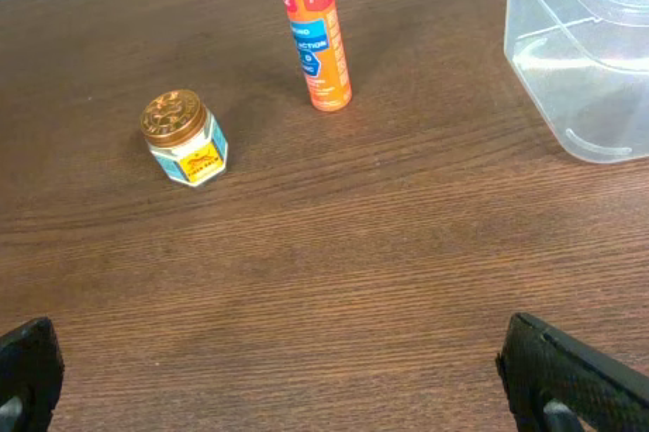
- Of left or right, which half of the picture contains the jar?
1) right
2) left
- 2)
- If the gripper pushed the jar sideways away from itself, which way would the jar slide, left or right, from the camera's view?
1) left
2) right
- 1)
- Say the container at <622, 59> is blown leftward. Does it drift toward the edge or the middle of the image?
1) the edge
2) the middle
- 2)
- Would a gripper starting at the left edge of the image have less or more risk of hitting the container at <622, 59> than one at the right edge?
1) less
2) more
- 1)
